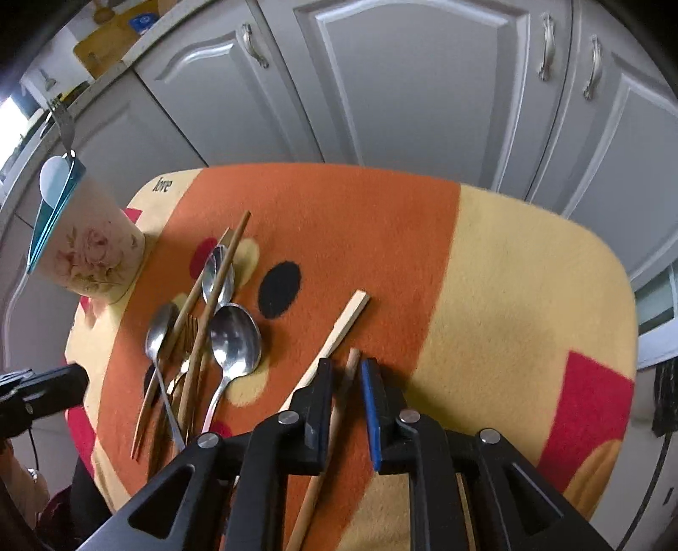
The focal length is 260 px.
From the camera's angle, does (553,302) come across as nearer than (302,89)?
Yes

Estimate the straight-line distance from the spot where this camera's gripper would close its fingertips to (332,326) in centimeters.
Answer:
2.5

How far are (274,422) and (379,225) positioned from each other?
0.125 metres

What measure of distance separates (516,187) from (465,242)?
0.394 m

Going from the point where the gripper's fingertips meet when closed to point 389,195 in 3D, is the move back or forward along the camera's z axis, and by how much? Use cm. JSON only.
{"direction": "forward", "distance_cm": 3.3}

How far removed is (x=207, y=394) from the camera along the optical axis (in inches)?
5.58

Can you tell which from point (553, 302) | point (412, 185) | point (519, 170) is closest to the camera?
point (553, 302)

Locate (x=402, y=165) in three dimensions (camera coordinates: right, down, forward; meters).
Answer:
(0.123, -0.274, 0.468)

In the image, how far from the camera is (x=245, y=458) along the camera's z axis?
60 mm

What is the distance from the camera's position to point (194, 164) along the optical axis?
665 millimetres

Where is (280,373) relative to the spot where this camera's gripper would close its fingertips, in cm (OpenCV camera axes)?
(-3.4, 0.3, 0.7)

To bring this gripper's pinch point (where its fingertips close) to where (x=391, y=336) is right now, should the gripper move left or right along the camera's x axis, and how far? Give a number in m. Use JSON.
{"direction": "right", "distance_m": 0.024}

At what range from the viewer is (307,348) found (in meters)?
0.138

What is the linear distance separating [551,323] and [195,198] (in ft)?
1.012

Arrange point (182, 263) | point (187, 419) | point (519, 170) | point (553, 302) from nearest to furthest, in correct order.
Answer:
point (553, 302) < point (187, 419) < point (182, 263) < point (519, 170)

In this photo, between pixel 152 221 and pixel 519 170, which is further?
pixel 519 170

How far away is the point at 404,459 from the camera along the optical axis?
0.215 ft

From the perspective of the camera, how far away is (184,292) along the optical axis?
176mm

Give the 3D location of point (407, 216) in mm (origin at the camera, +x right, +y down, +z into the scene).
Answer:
(41, -52, 153)

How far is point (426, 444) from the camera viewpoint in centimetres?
6.4

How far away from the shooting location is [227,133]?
531 millimetres

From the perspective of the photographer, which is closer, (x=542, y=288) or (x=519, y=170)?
(x=542, y=288)

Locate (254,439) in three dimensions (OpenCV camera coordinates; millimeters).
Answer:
(-26, 42, 68)

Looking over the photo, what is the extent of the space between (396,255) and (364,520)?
14.7 cm

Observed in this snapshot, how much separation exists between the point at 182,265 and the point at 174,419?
0.402ft

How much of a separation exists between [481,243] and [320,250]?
9.7 centimetres

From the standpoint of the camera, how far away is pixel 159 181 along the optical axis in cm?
27.1
